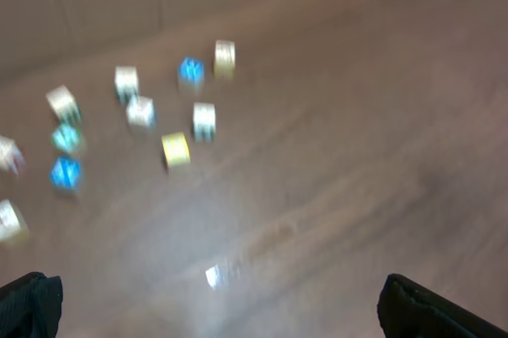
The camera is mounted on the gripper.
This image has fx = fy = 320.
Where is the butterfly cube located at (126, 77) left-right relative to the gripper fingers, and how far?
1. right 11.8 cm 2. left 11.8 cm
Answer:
2
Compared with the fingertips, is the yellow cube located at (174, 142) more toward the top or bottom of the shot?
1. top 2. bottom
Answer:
1
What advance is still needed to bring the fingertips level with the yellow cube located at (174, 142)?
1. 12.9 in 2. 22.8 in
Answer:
1
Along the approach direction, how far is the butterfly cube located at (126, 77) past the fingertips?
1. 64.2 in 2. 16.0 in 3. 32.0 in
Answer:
2
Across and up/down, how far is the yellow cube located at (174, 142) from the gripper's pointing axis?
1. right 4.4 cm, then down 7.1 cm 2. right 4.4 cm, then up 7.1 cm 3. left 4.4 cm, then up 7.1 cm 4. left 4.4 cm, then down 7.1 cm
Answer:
4
